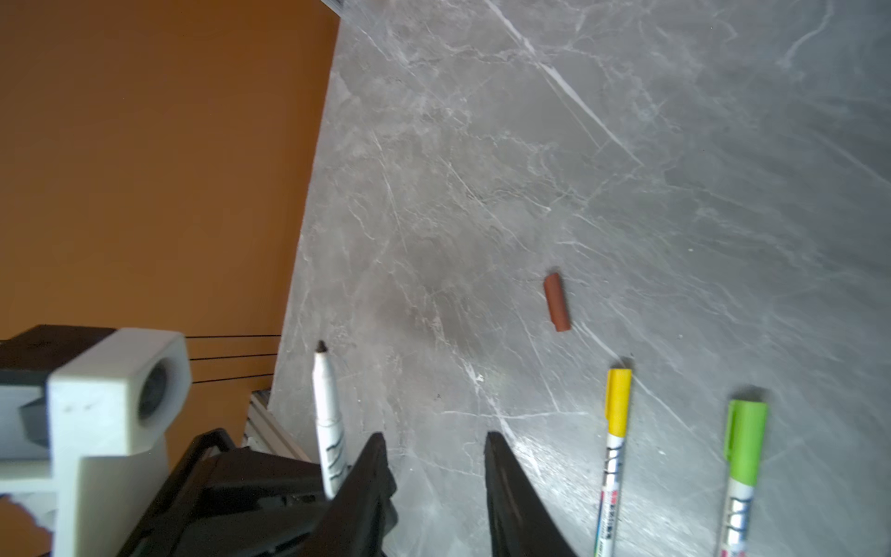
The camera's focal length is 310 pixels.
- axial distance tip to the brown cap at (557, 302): 0.141 meters
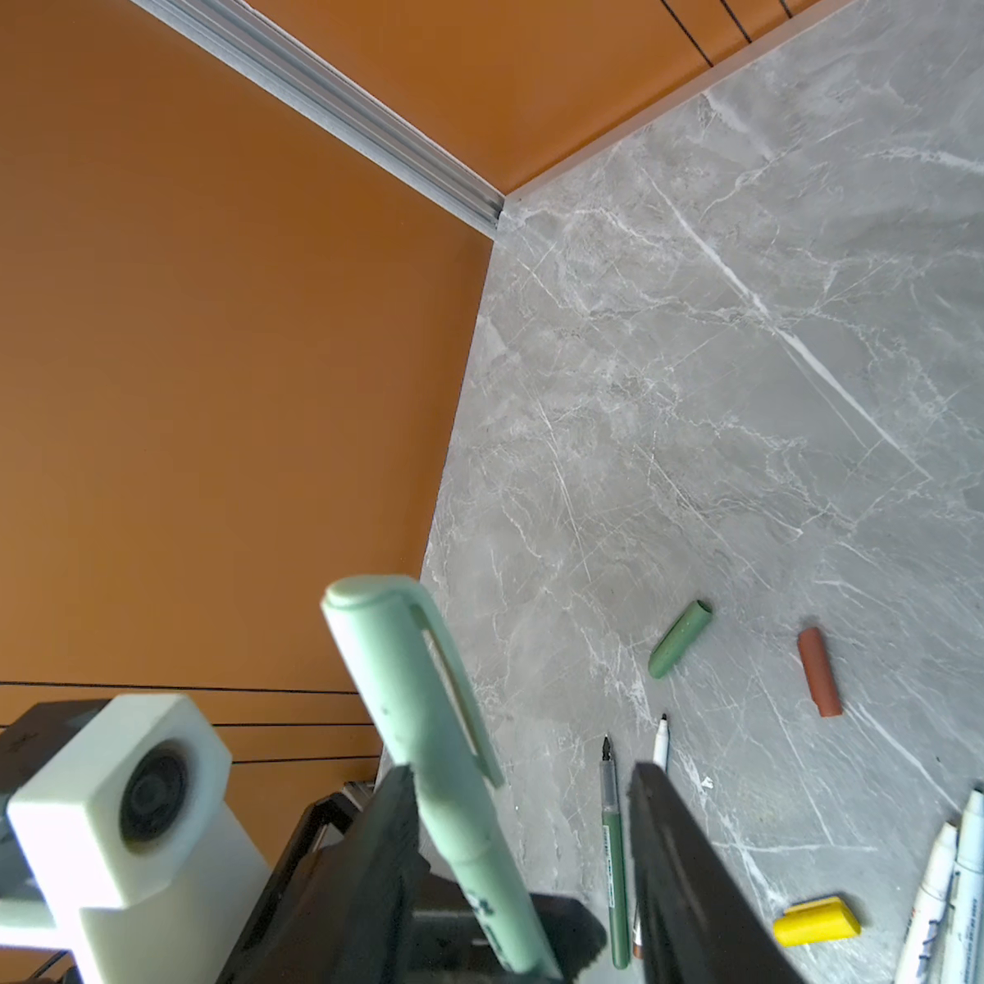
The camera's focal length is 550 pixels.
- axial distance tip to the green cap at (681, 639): 0.214 meters
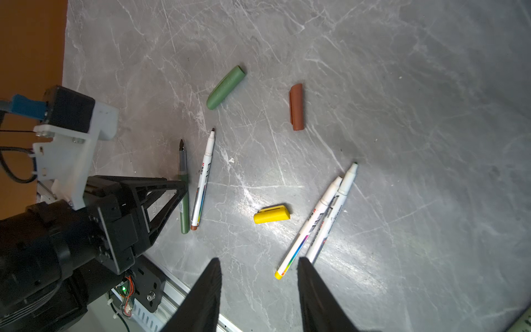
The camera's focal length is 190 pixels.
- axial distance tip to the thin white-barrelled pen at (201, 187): 0.139 meters
